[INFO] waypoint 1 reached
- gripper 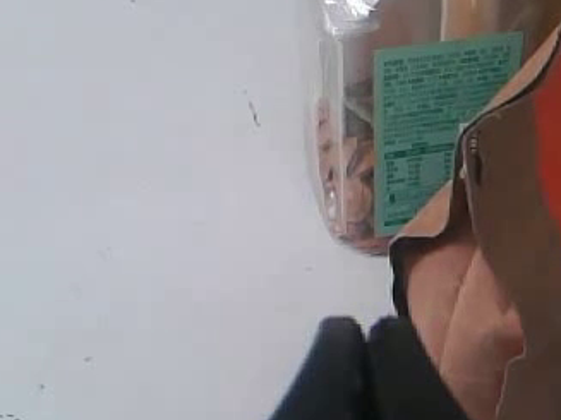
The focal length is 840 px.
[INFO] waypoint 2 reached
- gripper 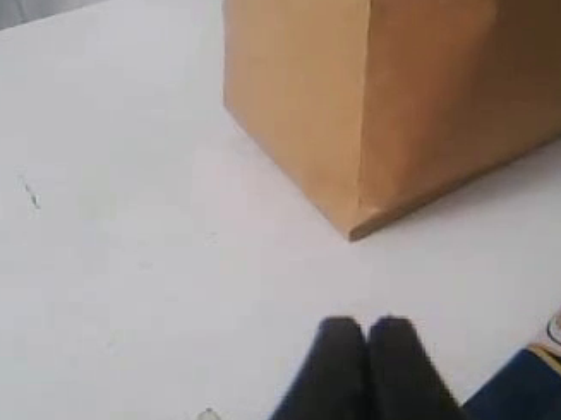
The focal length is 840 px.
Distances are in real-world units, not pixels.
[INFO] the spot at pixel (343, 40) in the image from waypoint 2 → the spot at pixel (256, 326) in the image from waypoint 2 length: 13 cm
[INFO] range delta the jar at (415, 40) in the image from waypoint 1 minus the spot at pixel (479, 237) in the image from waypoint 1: 12 cm
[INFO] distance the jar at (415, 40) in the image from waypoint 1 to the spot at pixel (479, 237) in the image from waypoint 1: 14 cm
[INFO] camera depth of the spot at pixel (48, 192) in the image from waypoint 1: 45 cm
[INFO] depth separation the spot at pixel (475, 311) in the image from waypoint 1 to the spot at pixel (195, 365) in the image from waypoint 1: 12 cm
